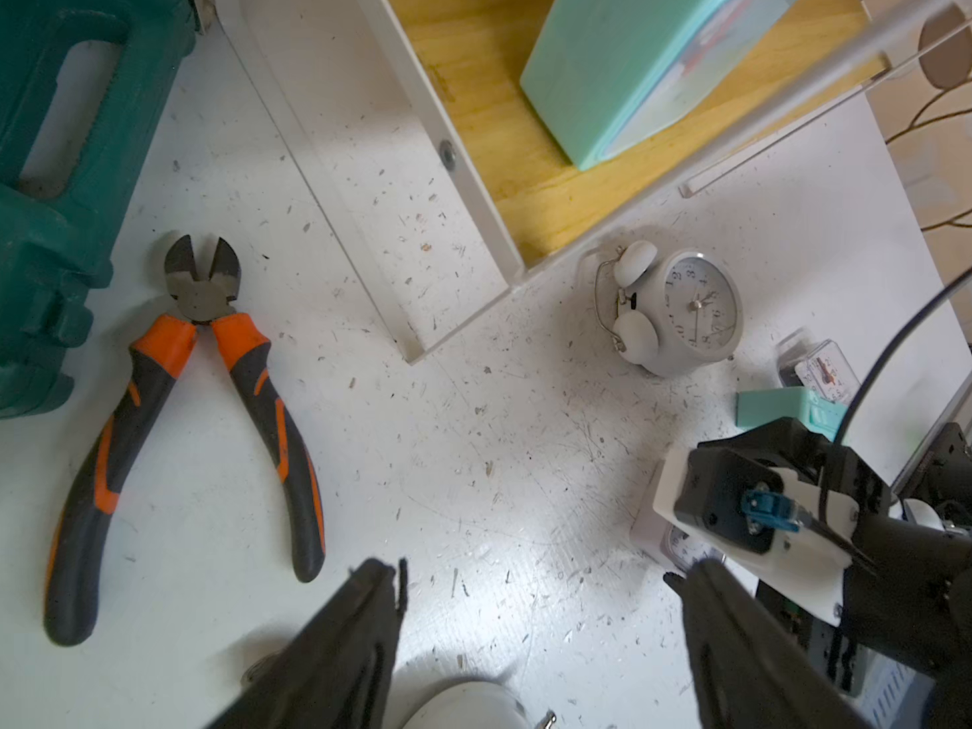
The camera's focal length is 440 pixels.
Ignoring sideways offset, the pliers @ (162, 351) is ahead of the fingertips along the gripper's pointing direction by 4.0in.
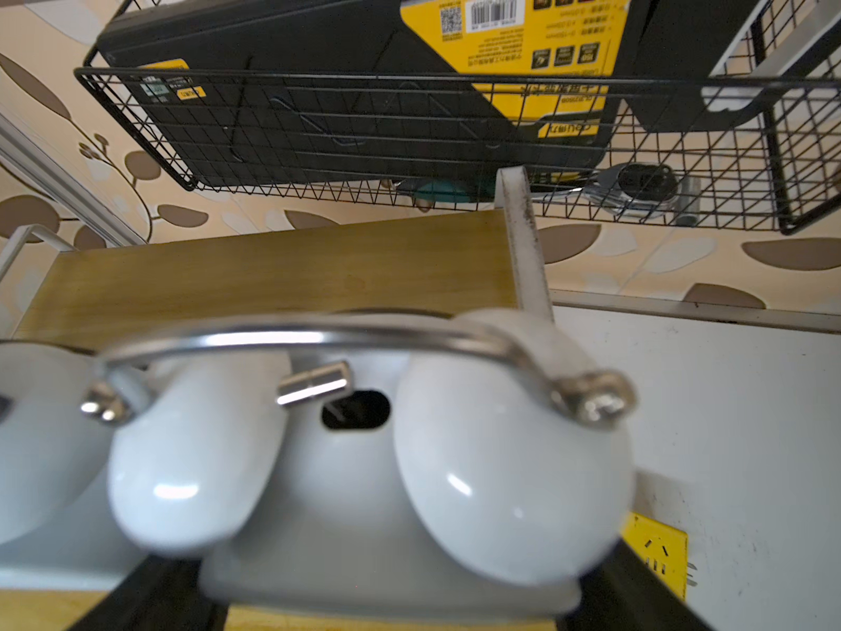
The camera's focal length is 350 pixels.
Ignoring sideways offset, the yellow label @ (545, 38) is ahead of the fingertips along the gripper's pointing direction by 3.9in.
